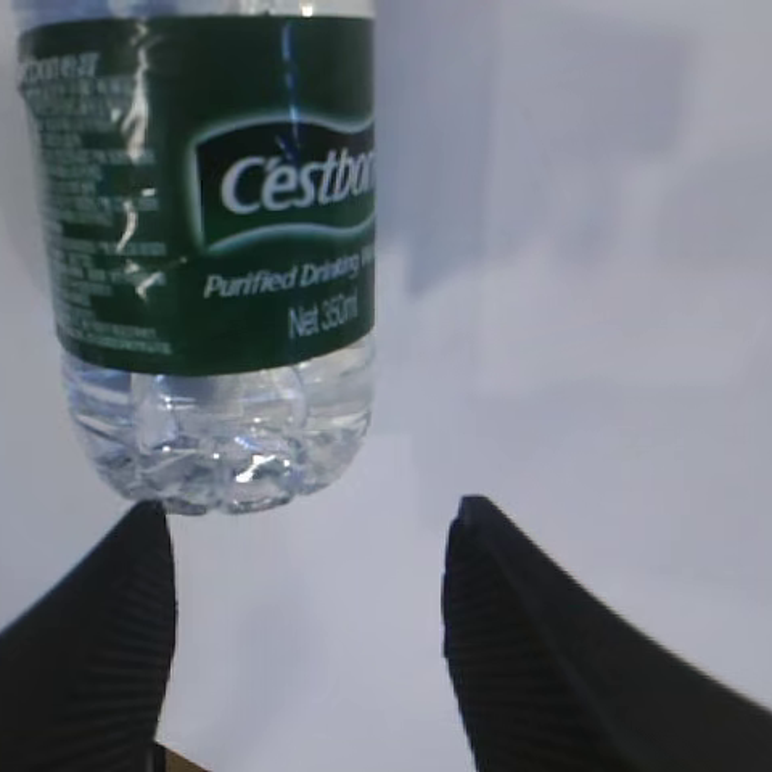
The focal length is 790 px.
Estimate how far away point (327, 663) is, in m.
0.226
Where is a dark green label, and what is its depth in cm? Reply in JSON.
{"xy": [205, 143], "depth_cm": 11.6}
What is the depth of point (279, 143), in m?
0.119
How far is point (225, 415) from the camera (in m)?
0.133
